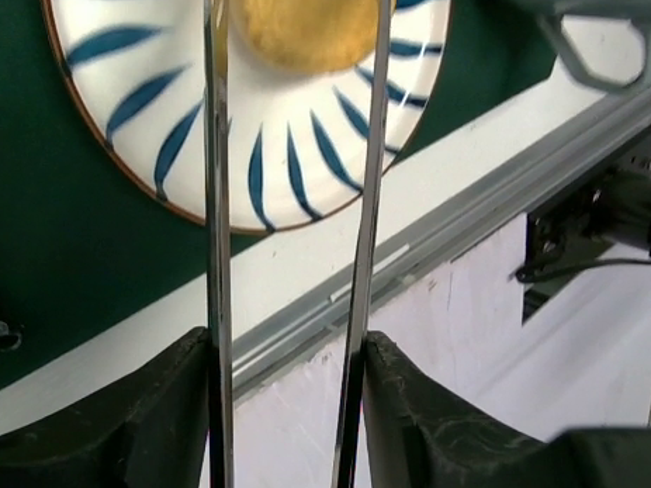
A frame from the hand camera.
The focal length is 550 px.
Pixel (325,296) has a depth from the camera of thirty-five centimetres.
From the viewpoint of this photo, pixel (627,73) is forty-eight centimetres away.
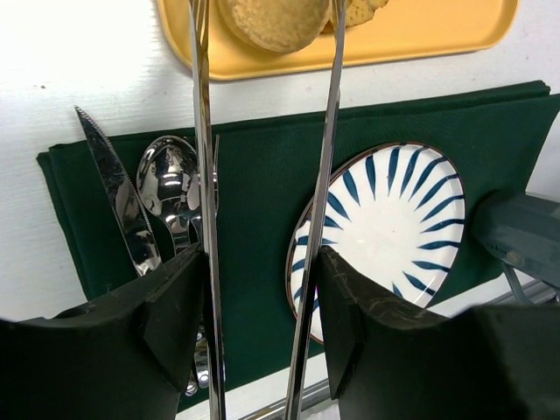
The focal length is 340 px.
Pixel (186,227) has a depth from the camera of twenty-three centimetres.
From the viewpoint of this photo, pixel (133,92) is twenty-one centimetres away.
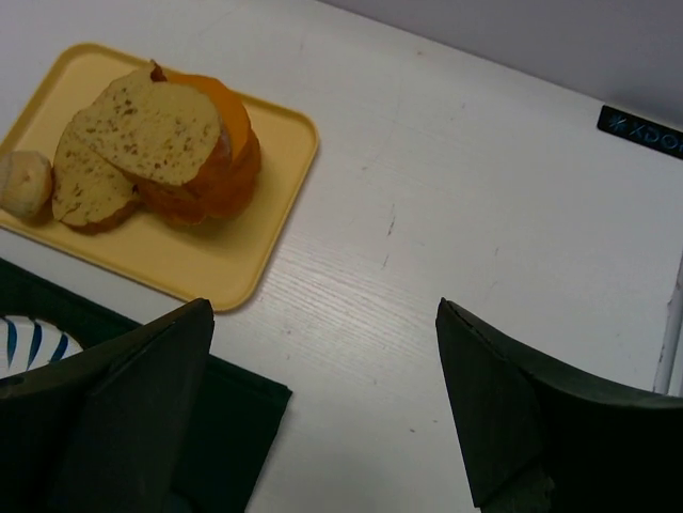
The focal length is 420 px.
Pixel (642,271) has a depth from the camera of forty-one centimetres.
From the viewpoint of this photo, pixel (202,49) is forty-seven centimetres away.
